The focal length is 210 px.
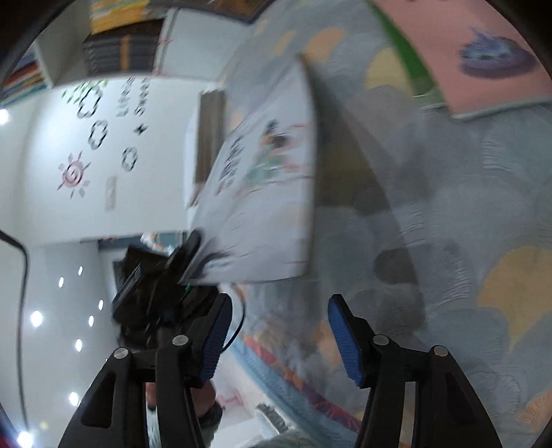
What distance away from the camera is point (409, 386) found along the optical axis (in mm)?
97

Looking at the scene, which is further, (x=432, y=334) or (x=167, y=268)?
(x=167, y=268)

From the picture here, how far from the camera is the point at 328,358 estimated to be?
0.15m

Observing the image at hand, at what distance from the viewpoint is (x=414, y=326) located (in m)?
0.09

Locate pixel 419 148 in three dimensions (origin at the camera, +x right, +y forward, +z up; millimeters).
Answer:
(73, 84, 50)

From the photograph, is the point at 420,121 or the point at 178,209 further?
the point at 178,209

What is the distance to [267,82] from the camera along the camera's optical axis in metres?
0.20

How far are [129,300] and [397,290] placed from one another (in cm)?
22.3

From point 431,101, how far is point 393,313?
0.12 m

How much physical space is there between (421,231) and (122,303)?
0.809ft

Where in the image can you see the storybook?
(269, 192)

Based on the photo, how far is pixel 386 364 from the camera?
0.202 ft

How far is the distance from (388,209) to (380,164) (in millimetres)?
27

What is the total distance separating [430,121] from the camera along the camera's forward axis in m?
0.07

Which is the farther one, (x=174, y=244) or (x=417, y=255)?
(x=174, y=244)

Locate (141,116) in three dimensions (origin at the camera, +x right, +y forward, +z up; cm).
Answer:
(-110.1, 123.3, 103.0)

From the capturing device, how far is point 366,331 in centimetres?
8.3

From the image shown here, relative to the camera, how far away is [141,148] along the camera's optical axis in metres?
1.29
